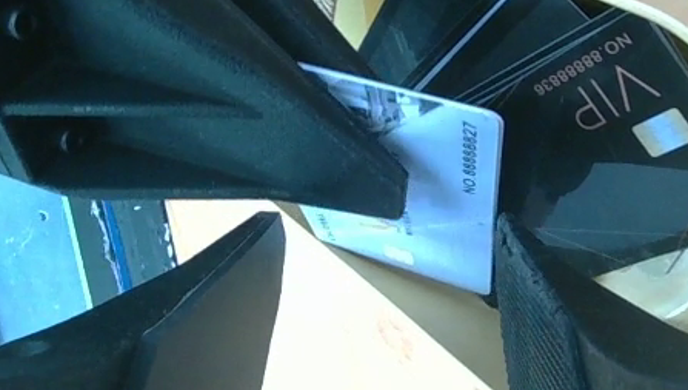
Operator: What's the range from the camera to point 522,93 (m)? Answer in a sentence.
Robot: Relative to the camera, point 522,93 sits at a depth of 0.154 meters.
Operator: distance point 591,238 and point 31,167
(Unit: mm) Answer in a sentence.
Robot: The direct distance between point 591,238 and point 31,167 works out to 125 millimeters.
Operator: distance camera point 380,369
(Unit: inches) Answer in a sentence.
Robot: Along the camera's viewing axis, point 380,369 is 10.5 inches out.
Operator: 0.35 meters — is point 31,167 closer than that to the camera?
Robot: yep
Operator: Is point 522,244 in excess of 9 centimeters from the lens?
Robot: yep
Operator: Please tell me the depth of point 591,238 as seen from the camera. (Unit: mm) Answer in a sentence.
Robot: In this image, the depth of point 591,238 is roughly 155 millimeters.
